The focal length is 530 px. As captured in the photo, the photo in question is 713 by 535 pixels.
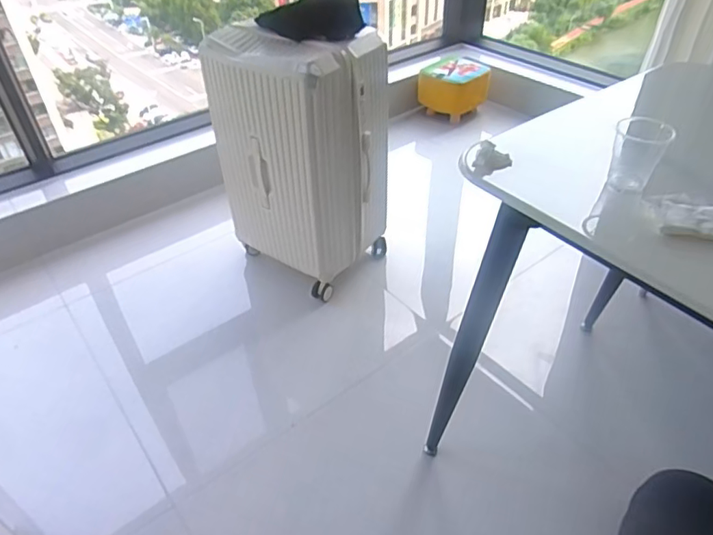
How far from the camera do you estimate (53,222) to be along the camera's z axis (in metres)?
2.007

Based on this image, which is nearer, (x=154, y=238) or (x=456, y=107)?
(x=154, y=238)

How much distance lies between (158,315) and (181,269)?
301mm

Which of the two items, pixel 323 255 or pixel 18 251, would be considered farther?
pixel 18 251

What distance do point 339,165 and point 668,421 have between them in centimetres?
108.8

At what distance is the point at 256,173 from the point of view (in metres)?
1.478

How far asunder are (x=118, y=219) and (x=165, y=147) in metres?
0.350

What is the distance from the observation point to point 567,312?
1.550 meters

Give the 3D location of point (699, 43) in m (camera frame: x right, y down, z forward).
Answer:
(1.196, -0.781, 1.844)

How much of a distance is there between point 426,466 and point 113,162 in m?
1.622

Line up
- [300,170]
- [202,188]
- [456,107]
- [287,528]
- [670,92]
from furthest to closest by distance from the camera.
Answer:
[456,107], [202,188], [670,92], [300,170], [287,528]

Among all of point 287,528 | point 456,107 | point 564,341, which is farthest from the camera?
point 456,107

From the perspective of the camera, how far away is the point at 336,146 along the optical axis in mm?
1354

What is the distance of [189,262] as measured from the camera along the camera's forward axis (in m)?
2.479

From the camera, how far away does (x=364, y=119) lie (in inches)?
54.88

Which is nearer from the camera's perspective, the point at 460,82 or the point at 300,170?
the point at 300,170

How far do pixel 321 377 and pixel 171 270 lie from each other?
1.069m

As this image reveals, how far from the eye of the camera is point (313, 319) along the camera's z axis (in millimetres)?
1711

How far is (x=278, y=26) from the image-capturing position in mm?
1337

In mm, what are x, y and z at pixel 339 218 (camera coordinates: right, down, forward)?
(-50, -139, 1503)

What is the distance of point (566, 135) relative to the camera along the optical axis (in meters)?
0.896

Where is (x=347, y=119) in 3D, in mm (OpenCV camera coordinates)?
(-22, -375, 1340)

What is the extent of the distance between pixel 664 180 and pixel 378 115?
1.121 m
